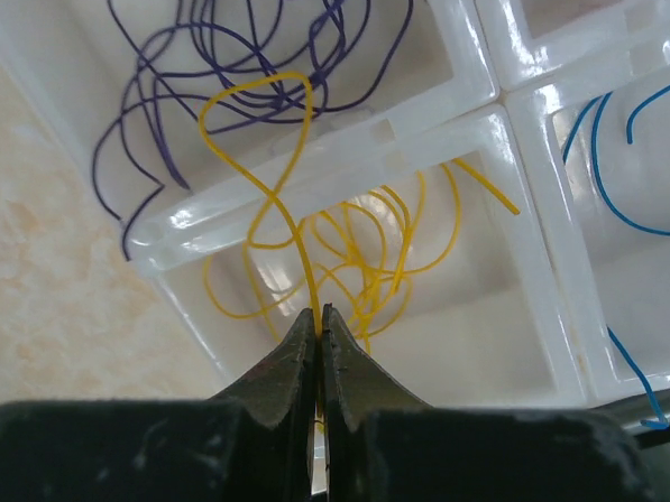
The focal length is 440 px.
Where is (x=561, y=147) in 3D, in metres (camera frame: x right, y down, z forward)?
(0.103, -0.047, 0.200)

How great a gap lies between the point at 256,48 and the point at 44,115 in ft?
0.311

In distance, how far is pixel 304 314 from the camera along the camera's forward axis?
131 millimetres

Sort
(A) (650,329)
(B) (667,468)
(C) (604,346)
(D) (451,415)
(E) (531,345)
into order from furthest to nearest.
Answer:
1. (B) (667,468)
2. (A) (650,329)
3. (E) (531,345)
4. (C) (604,346)
5. (D) (451,415)

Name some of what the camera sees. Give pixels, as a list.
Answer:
- yellow cable [267, 151]

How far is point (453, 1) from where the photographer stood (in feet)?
0.379

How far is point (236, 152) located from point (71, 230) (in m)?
0.121

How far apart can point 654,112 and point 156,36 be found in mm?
223

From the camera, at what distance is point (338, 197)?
0.144 meters

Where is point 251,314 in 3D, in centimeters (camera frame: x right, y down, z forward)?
(-4.9, 3.7, 25.9)

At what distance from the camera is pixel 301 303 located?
254 millimetres

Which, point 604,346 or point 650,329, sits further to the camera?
point 650,329

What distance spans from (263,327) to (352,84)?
0.148 meters

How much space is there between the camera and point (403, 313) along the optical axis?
0.245m

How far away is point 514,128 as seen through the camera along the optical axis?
0.416ft

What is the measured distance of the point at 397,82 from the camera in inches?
7.69

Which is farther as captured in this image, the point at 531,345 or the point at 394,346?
the point at 394,346

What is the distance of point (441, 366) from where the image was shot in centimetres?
23.9
